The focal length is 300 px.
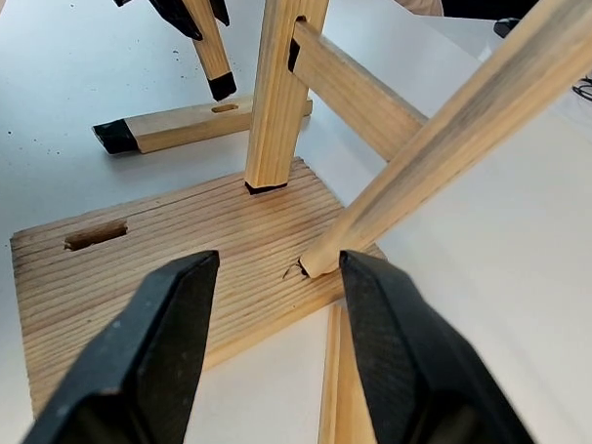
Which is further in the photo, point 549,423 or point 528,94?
point 549,423

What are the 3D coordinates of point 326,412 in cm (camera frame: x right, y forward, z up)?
(1.8, 16.8, -11.2)

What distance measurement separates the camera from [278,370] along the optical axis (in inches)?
7.18

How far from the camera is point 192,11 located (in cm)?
25.3

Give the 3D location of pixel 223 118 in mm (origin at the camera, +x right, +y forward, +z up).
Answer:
(-76, 317, 108)

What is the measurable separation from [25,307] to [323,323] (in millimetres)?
180

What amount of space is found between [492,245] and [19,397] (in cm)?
36.7

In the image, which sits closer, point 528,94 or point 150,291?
point 150,291

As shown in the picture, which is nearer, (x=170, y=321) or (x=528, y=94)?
(x=170, y=321)

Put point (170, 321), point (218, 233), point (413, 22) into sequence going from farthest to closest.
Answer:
point (413, 22)
point (218, 233)
point (170, 321)

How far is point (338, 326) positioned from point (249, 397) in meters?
0.073

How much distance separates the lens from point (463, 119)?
0.355 feet

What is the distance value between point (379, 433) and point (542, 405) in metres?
0.200

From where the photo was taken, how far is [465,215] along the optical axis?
0.297m

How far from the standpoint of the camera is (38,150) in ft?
0.877

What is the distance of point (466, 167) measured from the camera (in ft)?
0.397

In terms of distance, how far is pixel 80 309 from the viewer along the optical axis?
16.8 centimetres

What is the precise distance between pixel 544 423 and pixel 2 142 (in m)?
0.480

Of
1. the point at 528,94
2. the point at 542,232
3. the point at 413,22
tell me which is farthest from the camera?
the point at 413,22

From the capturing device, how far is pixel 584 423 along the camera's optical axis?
18.4 centimetres

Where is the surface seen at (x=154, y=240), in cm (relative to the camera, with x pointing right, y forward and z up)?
(-9.8, 20.5, -1.3)

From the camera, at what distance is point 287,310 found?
18.7 centimetres

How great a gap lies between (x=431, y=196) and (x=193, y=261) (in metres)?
0.106
